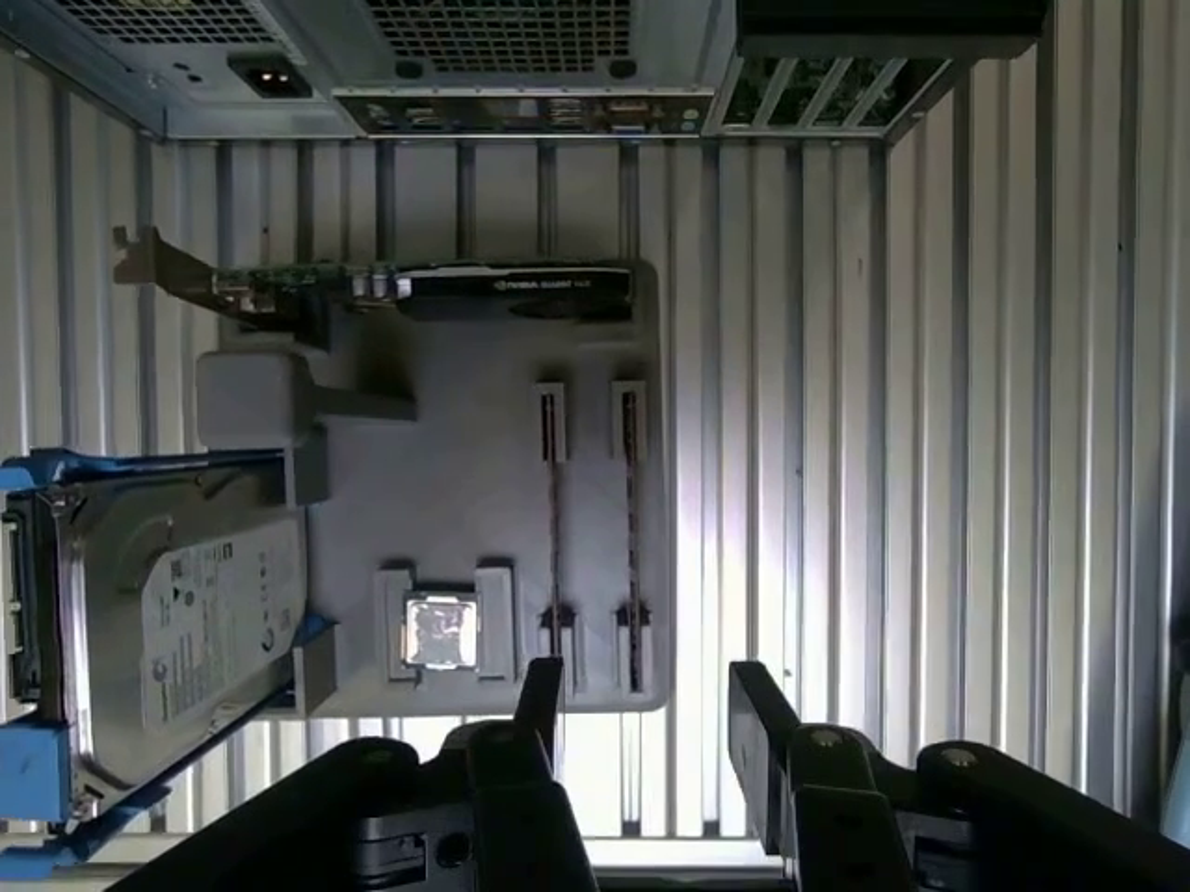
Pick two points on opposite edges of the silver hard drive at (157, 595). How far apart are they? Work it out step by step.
Physical size: about 9.8 cm
Opposite edges: (146, 476), (174, 763)
Size in pixels = sqrt((174 - 146)^2 + (763 - 476)^2) = 288 px
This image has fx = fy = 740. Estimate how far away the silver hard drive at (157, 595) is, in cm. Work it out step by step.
Distance = focal length * physical size / size in pixels = 740 * 9.8 / 288 = 25.2 cm
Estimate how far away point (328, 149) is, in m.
0.352
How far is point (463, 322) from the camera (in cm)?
34.5
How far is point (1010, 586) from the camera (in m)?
0.356
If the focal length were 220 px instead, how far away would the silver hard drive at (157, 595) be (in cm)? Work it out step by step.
Distance = focal length * physical size / size in pixels = 220 * 9.8 / 288 = 7.5 cm
